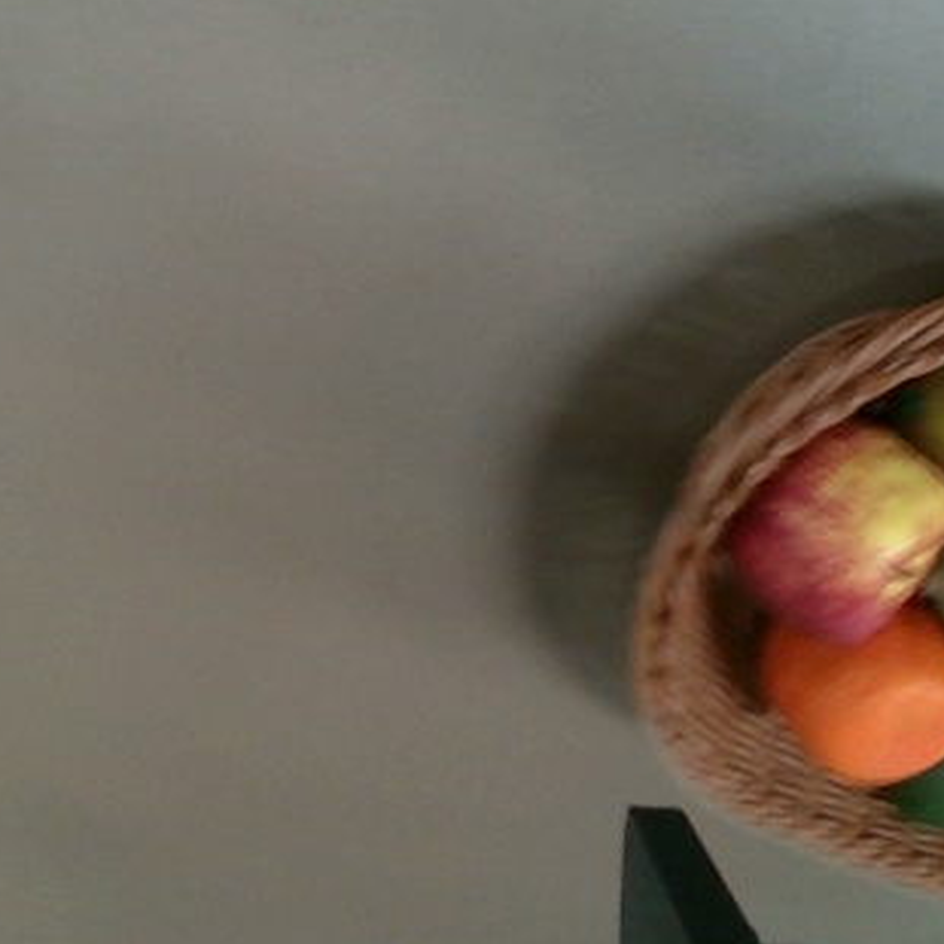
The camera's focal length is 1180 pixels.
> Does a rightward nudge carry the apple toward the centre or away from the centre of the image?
away from the centre
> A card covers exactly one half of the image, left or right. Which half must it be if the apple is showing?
left
